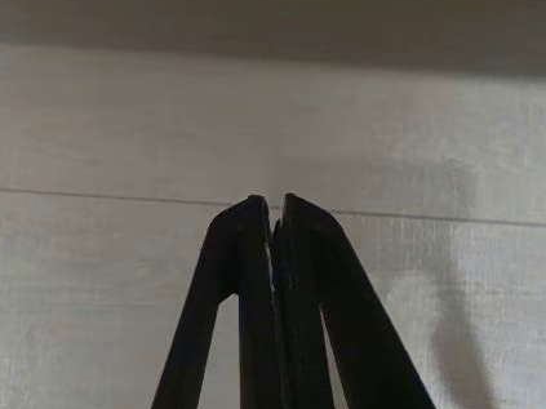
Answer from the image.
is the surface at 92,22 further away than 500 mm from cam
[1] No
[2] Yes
[2] Yes

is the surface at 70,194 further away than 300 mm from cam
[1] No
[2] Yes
[2] Yes

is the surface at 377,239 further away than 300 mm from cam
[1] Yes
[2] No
[1] Yes

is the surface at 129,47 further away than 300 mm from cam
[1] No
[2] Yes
[2] Yes

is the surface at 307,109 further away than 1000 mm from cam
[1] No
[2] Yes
[1] No

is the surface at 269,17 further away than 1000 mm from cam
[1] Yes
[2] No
[2] No

